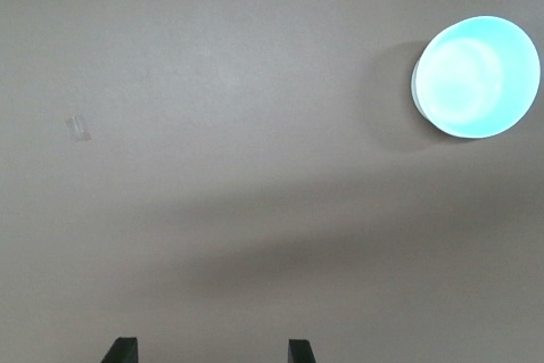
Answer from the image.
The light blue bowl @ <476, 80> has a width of 13 centimeters.
